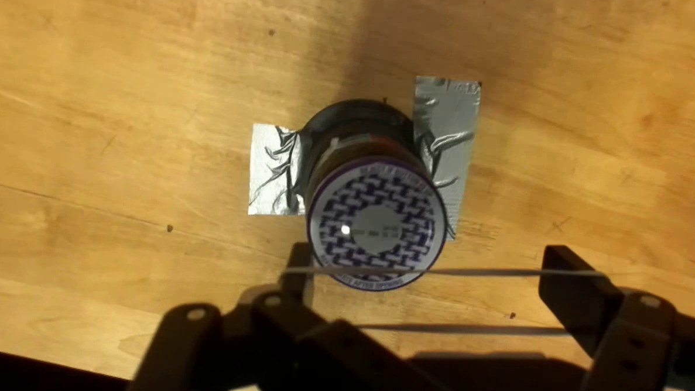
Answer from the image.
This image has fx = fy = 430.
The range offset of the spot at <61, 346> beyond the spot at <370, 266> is 15.7 centimetres.
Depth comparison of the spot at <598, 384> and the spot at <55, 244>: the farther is the spot at <55, 244>.
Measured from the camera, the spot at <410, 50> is 30.0 centimetres away.
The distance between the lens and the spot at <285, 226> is 33.3 centimetres.
